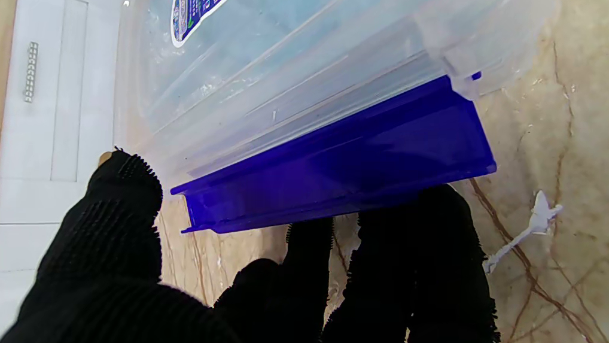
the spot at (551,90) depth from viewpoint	11 cm
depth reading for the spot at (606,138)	10 cm
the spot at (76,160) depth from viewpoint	38 cm
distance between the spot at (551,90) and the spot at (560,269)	6 cm
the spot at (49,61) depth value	38 cm
